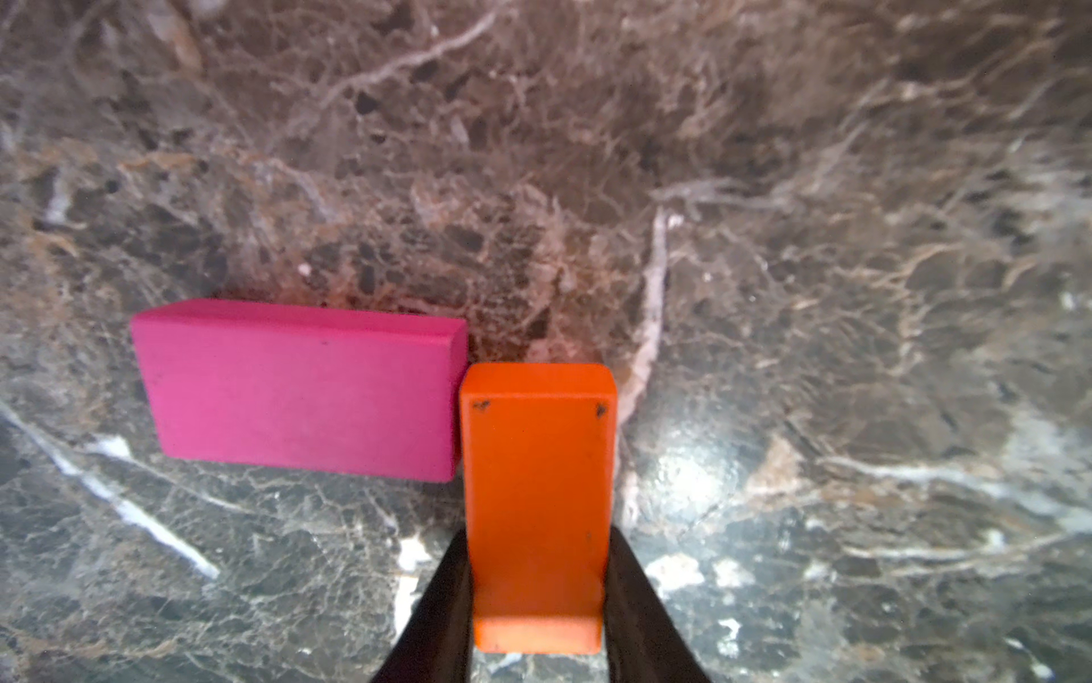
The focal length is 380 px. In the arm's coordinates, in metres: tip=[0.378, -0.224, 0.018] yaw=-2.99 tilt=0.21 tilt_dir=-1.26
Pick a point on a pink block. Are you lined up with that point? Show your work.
Pink block: pixel (297, 387)
Where the gripper would land: (536, 548)
Gap right in the image ≈ -0.044 m
Gap up in the image ≈ 0.045 m
Image right, in the arm's axes = (cos(yaw), sin(yaw)) = (cos(-2.99), sin(-2.99)) = (-0.989, -0.151)
Image up, in the arm's axes = (-sin(yaw), cos(yaw)) = (0.151, -0.989)
Move = gap right × image right + gap up × image up = -0.044 × (-0.989, -0.151) + 0.045 × (0.151, -0.989) = (0.050, -0.038) m
New position = tip + move = (0.378, -0.224) + (0.050, -0.038) = (0.428, -0.262) m
Distance to move = √(0.050² + (-0.038)²) = 0.063 m
Lined up (within 0.02 m)? 0.063 ≥ 0.02, so no
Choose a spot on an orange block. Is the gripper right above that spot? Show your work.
Orange block: pixel (540, 411)
Where the gripper would land: (536, 548)
Gap right in the image ≈ 0.001 m
Gap up in the image ≈ 0.042 m
Image right, in the arm's axes = (cos(yaw), sin(yaw)) = (cos(-2.99), sin(-2.99)) = (-0.989, -0.151)
Image up, in the arm's axes = (-sin(yaw), cos(yaw)) = (0.151, -0.989)
Move = gap right × image right + gap up × image up = 0.001 × (-0.989, -0.151) + 0.042 × (0.151, -0.989) = (0.005, -0.042) m
New position = tip + move = (0.378, -0.224) + (0.005, -0.042) = (0.383, -0.266) m
Distance to move = √(0.005² + (-0.042)²) = 0.042 m
Lined up (within 0.02 m)? 0.042 ≥ 0.02, so no
